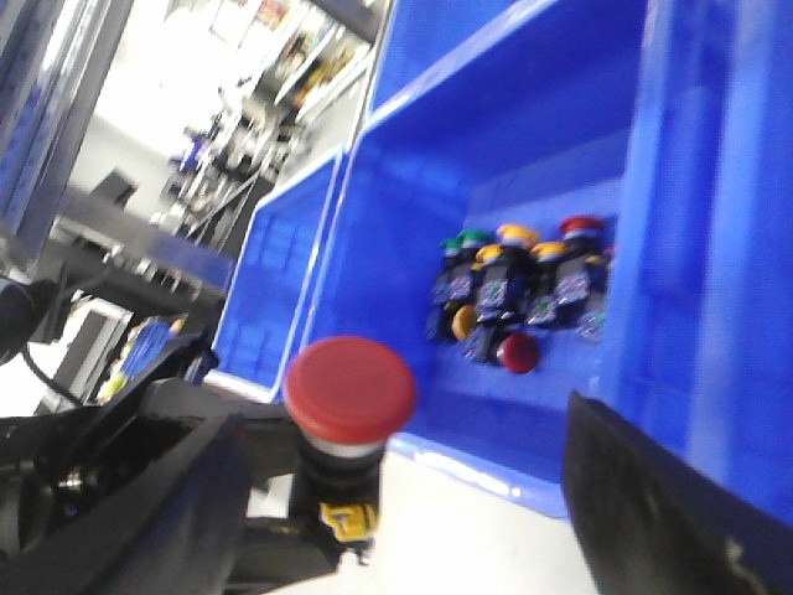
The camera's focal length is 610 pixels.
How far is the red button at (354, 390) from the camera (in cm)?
17.4
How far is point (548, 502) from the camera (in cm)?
29.4
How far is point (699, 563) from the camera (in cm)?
6.9
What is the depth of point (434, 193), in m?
0.72
